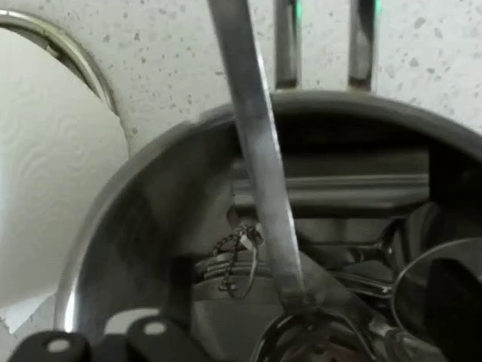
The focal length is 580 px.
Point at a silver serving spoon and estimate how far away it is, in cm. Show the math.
Position in the image: (258, 132)
Edges: (235, 122), (272, 114)
Apparent size = sqrt((272 - 235)^2 + (122 - 114)^2) = 38 px
True size: about 1.0 cm
Distance from the camera = focal length * true size / apparent size = 580 * 1.0 / 38 = 15.3 cm
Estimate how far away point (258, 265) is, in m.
0.257
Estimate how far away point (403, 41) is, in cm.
24.4
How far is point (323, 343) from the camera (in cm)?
24.3
